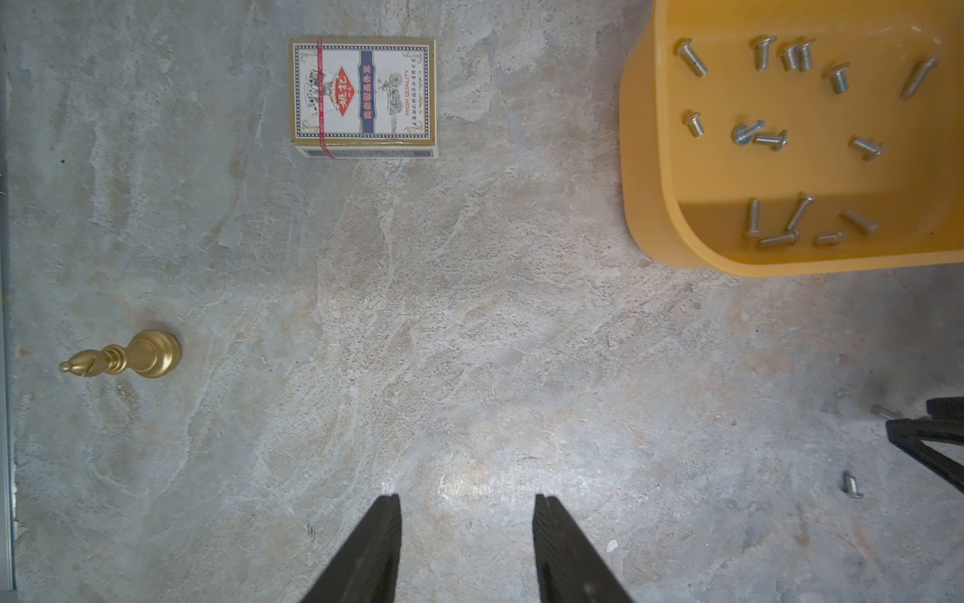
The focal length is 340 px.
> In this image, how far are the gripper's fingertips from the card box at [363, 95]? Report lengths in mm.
It's 212 millimeters.
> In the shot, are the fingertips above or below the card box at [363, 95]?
In the shot, the fingertips are below the card box at [363, 95].
